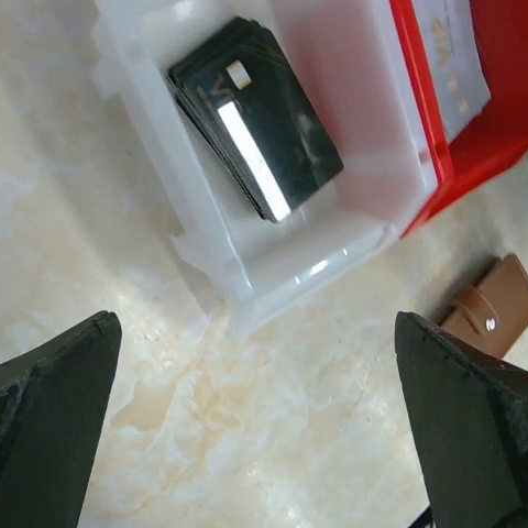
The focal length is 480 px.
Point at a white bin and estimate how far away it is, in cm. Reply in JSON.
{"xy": [266, 261], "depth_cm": 27.2}
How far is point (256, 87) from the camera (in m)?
0.239
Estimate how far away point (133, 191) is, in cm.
25.2
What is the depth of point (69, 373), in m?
0.113
